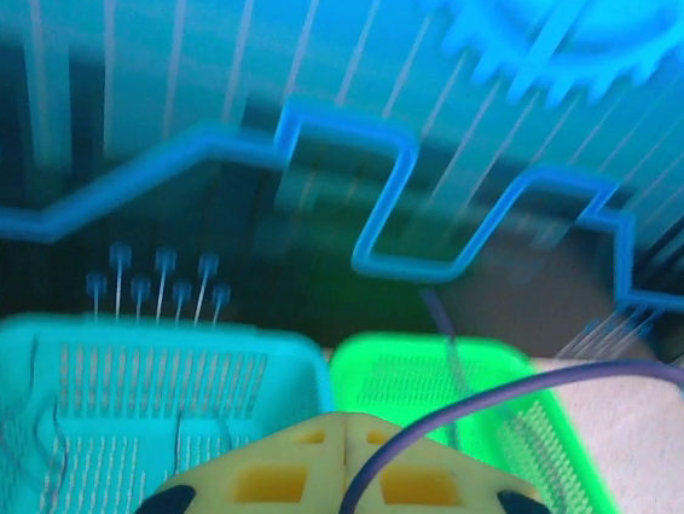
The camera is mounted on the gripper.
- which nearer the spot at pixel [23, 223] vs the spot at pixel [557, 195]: The spot at pixel [23, 223]
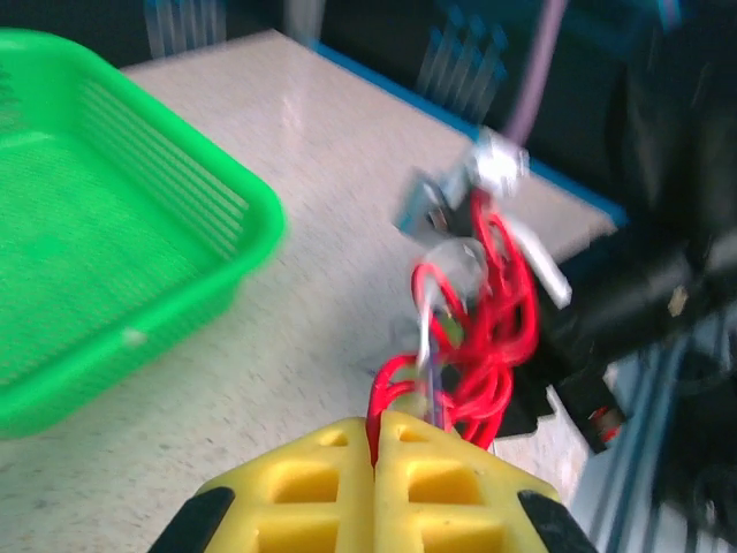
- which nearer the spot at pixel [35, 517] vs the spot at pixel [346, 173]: The spot at pixel [35, 517]
